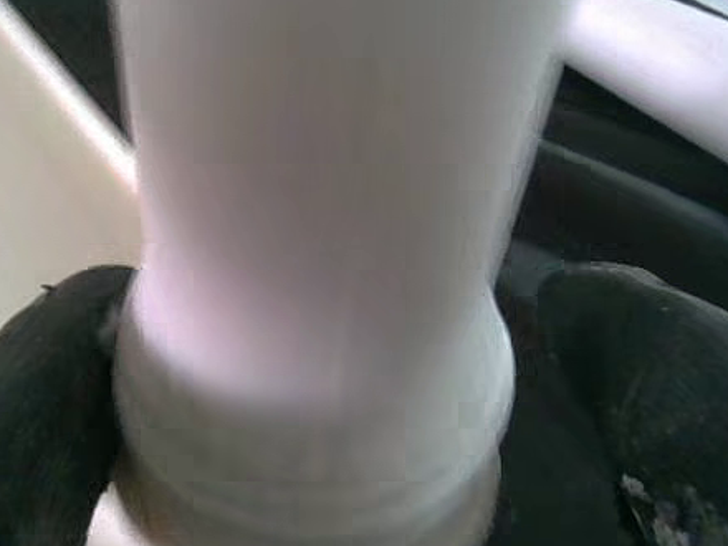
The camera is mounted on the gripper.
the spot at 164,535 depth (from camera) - 7.5 cm
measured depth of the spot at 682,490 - 7.2 cm
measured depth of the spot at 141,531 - 7.7 cm
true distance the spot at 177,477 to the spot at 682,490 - 5.2 cm
